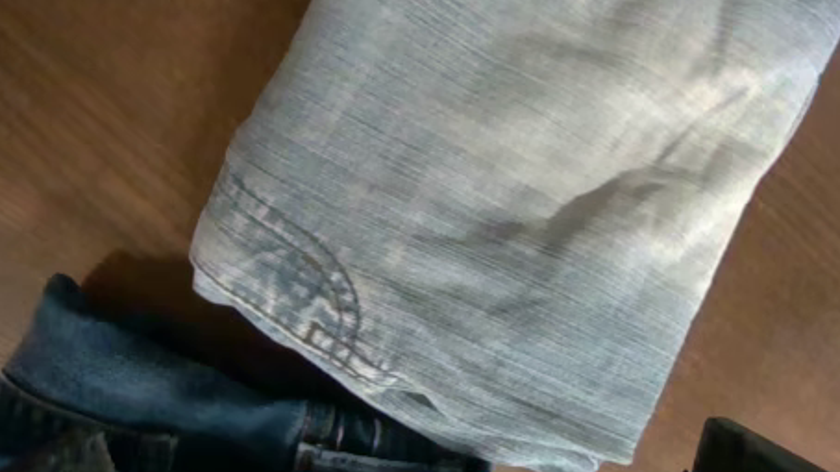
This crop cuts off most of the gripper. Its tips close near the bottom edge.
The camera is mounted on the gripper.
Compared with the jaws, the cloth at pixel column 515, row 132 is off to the right.
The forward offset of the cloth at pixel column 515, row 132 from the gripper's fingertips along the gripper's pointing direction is 13.3 centimetres.
